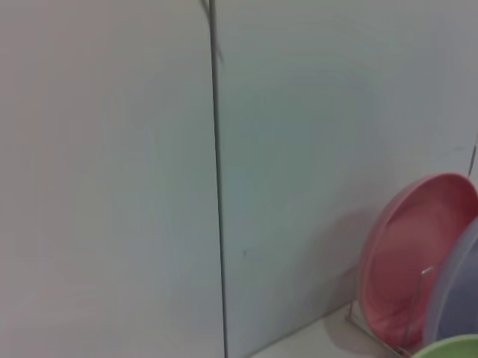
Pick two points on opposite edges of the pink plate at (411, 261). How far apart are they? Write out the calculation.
True size ≈ 18.1 cm
Edge pixels: (374, 333), (446, 173)
Size in pixels = √((446 − 374)² + (333 − 173)²) = 175 px
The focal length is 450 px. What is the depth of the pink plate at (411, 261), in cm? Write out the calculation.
Distance = focal length × true size ÷ size in pixels = 450 × 18.1 ÷ 175 = 46.5 cm
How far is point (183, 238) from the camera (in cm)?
39.2
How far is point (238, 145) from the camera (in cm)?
39.2
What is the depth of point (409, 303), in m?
0.51
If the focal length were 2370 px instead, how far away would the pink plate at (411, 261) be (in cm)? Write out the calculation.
Distance = focal length × true size ÷ size in pixels = 2370 × 18.1 ÷ 175 = 245.1 cm
